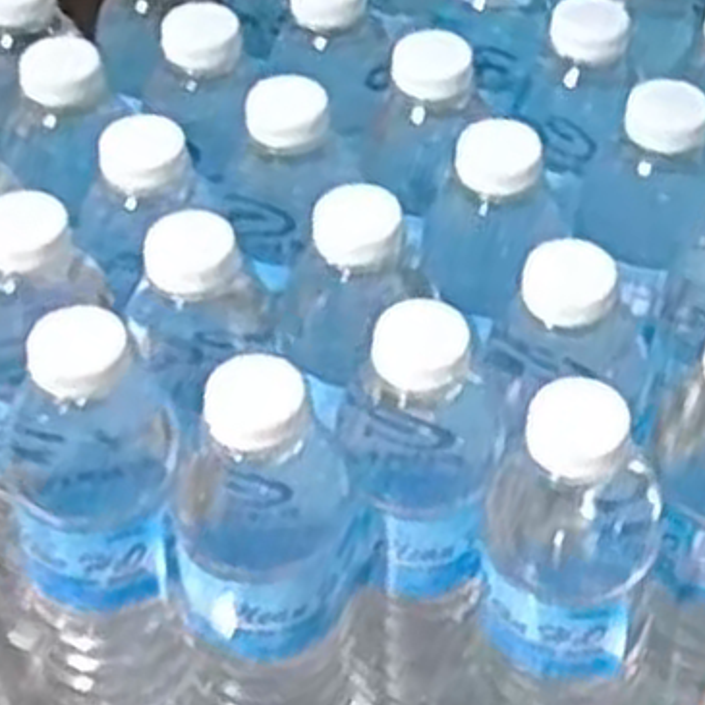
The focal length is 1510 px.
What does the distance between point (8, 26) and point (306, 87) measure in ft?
0.457

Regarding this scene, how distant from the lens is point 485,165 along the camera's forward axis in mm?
544

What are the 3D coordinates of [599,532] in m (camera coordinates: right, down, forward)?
(0.080, 0.058, 0.490)

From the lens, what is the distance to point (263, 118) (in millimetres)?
569

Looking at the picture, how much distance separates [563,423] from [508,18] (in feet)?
0.827

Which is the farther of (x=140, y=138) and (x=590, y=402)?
(x=140, y=138)

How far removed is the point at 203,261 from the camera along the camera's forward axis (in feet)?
1.691

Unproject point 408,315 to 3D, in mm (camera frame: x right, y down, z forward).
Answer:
(18, -12, 494)

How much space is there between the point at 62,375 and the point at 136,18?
222 mm

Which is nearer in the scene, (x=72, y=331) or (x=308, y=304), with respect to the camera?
(x=72, y=331)

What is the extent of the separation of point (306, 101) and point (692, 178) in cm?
15.8

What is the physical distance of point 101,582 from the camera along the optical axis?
52.7 centimetres

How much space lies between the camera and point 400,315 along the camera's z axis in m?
0.493

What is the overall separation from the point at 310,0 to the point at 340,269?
0.463 ft

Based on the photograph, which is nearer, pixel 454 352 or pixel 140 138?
pixel 454 352

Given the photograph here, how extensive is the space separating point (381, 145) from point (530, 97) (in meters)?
0.078

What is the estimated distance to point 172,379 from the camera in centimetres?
54.5

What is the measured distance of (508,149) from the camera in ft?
1.785

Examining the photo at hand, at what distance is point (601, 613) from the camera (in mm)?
492

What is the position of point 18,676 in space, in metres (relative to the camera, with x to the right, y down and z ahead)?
(-0.137, 0.133, 0.639)

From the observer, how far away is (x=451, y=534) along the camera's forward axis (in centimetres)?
52.6
